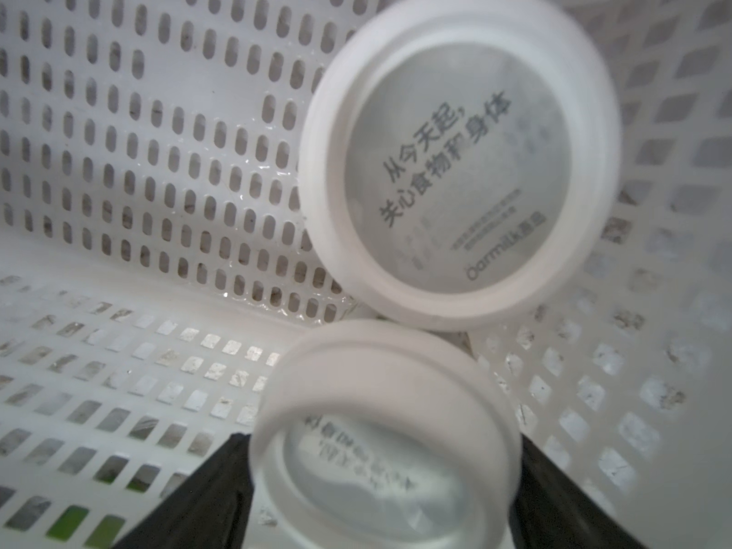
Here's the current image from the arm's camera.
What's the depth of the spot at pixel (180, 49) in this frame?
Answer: 132 millimeters
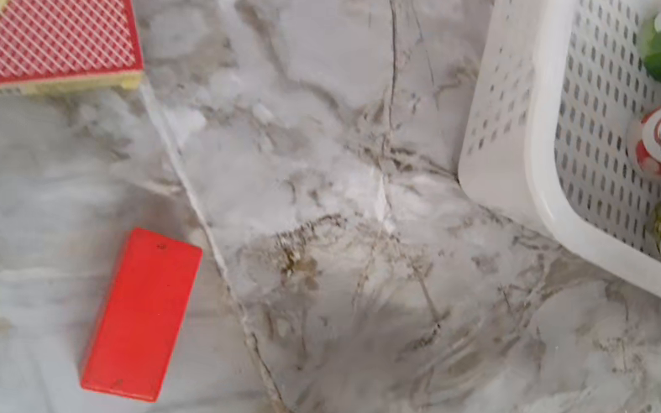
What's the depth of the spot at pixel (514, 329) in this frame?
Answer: 333 millimeters
